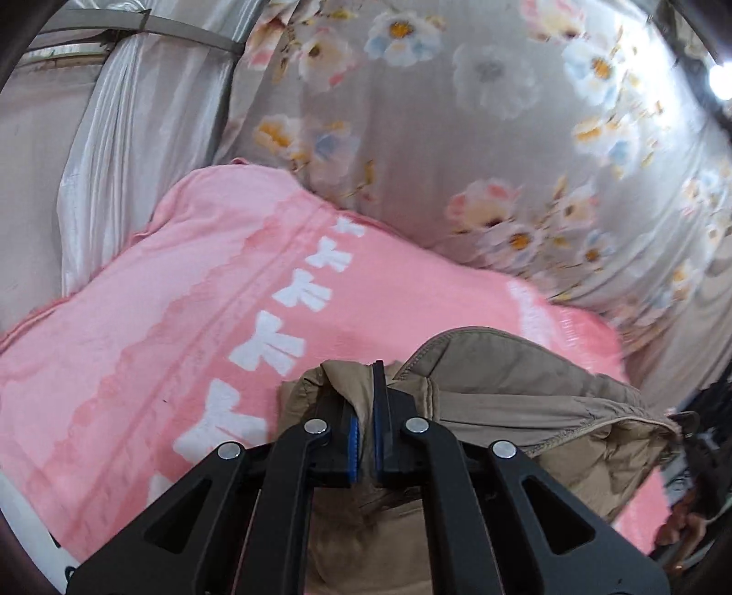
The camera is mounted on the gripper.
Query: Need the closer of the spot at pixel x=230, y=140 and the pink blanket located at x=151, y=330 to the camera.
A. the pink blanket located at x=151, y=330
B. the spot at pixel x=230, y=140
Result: A. the pink blanket located at x=151, y=330
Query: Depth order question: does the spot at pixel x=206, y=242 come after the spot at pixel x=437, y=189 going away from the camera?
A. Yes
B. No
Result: B. No
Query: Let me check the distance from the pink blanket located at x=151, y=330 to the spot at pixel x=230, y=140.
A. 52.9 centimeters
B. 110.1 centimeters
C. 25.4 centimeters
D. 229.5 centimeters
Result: A. 52.9 centimeters
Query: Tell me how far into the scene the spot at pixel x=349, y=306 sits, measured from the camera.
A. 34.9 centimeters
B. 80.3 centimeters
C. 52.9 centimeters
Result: C. 52.9 centimeters
